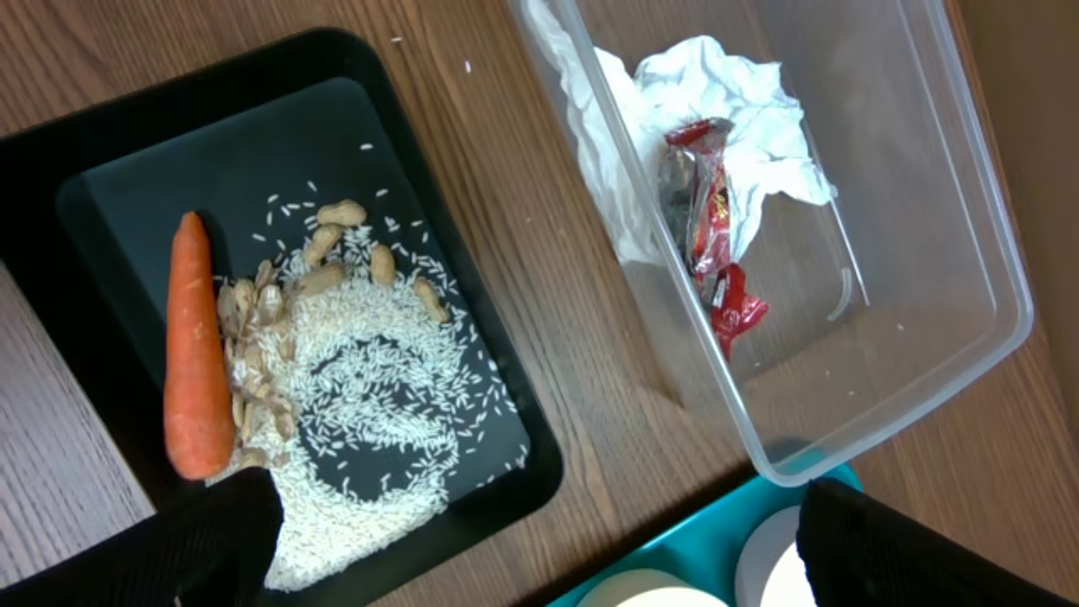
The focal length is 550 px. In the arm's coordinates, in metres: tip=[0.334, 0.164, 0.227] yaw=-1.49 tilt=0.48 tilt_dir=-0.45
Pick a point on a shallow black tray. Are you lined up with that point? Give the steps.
Shallow black tray: pixel (103, 327)
Where the gripper would land: (437, 344)
Offset right in the picture ~ -0.169 m
Offset up in the picture ~ 0.012 m
Picture right, in the arm's axes = (cos(yaw), sin(yaw)) = (cos(-1.49), sin(-1.49)) = (0.081, -0.997)
Picture up, in the arm's axes = (-sin(yaw), cos(yaw)) = (0.997, 0.081)
Move = offset right * picture right + offset up * picture up = -0.169 * (0.081, -0.997) + 0.012 * (0.997, 0.081) = (-0.002, 0.169) m
New position = tip + move = (0.334, 0.164) + (-0.002, 0.169) = (0.332, 0.333) m
Distance to move = sqrt((-0.002)**2 + 0.169**2) = 0.169 m
Lined up (within 0.02 m)? 0.169 >= 0.02, so no
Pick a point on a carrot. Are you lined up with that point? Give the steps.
Carrot: pixel (199, 430)
Where the gripper would land: (437, 344)
Offset right in the picture ~ -0.118 m
Offset up in the picture ~ -0.038 m
Picture right, in the arm's axes = (cos(yaw), sin(yaw)) = (cos(-1.49), sin(-1.49)) = (0.081, -0.997)
Picture up, in the arm's axes = (-sin(yaw), cos(yaw)) = (0.997, 0.081)
Move = offset right * picture right + offset up * picture up = -0.118 * (0.081, -0.997) + (-0.038) * (0.997, 0.081) = (-0.047, 0.115) m
New position = tip + move = (0.334, 0.164) + (-0.047, 0.115) = (0.287, 0.279) m
Distance to move = sqrt((-0.047)**2 + 0.115**2) = 0.124 m
Lined up (within 0.02 m)? 0.124 >= 0.02, so no
